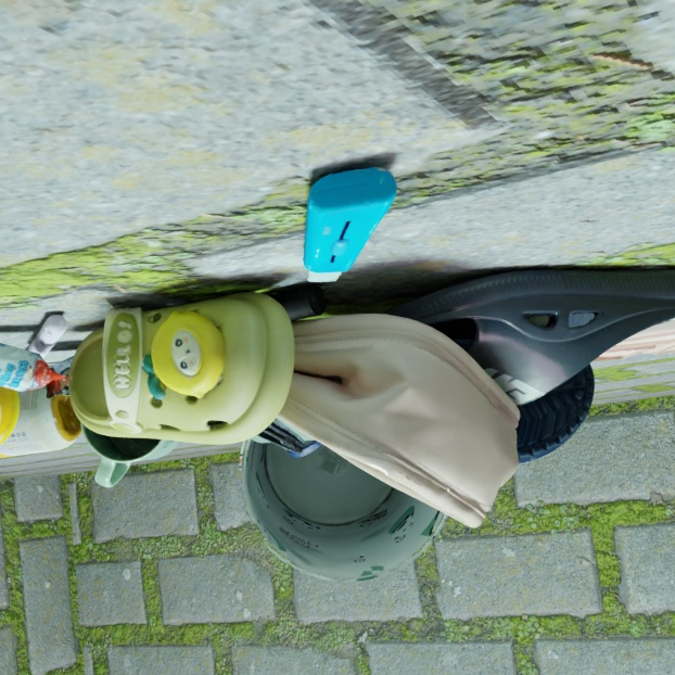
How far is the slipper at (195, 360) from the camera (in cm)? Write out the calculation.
Opposite edges: (70, 368), (293, 368)
Actual size parallel to the image plane ~ 13.8 cm
Apparent size = 293 - 70 = 223 px
Focal length ~ 1000 px
Distance from the camera = focal length * actual size / apparent size = 1000 * 13.8 / 223 = 61.9 cm
